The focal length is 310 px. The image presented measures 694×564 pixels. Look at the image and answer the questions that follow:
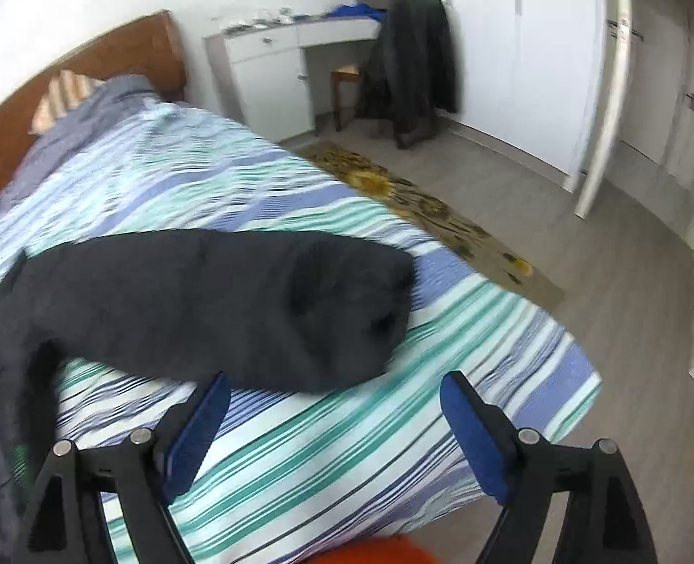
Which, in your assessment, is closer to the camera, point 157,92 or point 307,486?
point 307,486

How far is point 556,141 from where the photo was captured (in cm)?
128.8

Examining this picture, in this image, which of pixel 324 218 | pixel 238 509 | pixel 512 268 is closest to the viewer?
pixel 238 509

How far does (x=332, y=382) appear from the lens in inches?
7.83

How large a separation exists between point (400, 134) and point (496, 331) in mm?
1567

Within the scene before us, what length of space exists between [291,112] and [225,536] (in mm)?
1864

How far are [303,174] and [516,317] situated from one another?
1.328 feet

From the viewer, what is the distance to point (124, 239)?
1.066 ft

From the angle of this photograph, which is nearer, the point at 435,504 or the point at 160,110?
the point at 435,504

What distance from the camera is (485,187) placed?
4.499 feet

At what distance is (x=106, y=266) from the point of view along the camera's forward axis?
29.6 centimetres

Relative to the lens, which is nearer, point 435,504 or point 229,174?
point 435,504

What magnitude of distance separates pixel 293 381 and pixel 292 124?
5.820ft

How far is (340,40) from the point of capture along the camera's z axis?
1423 millimetres

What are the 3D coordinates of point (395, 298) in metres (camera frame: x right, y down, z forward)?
(0.036, 0.013, 0.228)

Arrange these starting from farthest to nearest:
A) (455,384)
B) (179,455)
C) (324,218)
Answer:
(324,218)
(455,384)
(179,455)

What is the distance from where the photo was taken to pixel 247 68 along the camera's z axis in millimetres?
1259

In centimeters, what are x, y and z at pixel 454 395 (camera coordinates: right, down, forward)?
(3.8, 4.0, 9.9)

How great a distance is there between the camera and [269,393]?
218 mm

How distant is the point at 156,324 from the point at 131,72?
1747 mm

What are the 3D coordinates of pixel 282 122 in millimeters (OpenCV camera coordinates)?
(-366, -932, 1594)

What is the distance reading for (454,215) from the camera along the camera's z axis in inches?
47.94

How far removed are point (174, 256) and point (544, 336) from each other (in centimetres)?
39.0
